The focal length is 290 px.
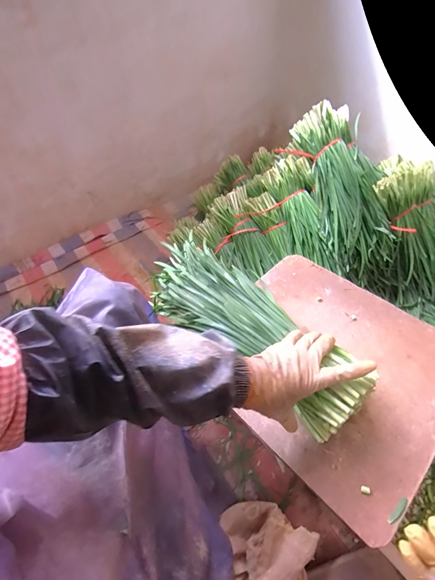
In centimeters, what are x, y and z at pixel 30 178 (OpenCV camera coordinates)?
(-73.7, -43.7, 115.6)

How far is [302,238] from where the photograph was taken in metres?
0.930

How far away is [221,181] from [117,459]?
3.769 ft

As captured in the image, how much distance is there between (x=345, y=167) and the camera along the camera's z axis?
0.842 m

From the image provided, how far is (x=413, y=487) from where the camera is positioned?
0.393m

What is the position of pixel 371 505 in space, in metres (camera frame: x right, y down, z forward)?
(0.199, 0.278, 0.380)

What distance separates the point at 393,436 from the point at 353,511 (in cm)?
12.4

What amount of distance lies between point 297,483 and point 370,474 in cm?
31.7

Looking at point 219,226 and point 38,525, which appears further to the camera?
point 219,226

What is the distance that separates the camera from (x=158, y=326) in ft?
1.107

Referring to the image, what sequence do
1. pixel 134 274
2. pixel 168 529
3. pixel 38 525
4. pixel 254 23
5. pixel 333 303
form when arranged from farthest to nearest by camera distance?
pixel 254 23 → pixel 134 274 → pixel 333 303 → pixel 168 529 → pixel 38 525

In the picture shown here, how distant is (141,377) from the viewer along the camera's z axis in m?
0.282

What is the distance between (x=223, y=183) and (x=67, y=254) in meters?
0.743

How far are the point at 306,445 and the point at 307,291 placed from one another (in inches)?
12.05

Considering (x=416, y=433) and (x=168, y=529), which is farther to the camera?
(x=416, y=433)

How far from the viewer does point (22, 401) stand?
0.715ft

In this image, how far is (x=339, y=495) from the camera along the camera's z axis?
391mm

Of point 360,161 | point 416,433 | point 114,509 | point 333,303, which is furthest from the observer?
point 360,161

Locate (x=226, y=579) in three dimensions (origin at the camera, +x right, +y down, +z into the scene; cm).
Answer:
(1.3, 41.3, 41.9)

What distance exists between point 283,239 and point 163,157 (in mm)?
864

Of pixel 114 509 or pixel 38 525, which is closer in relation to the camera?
pixel 38 525

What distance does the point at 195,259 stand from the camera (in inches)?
24.90

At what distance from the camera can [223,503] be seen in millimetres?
637
